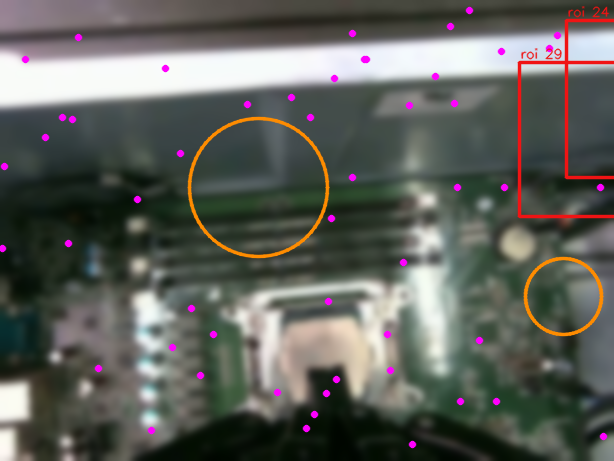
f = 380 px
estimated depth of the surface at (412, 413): 8.1 inches
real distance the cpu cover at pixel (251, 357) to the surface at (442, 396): 4.2 inches
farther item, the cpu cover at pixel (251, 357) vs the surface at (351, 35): the cpu cover at pixel (251, 357)
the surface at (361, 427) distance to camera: 4.0 inches
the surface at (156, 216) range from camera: 8.0 inches
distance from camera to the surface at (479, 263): 8.4 inches
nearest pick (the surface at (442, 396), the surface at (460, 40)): the surface at (460, 40)
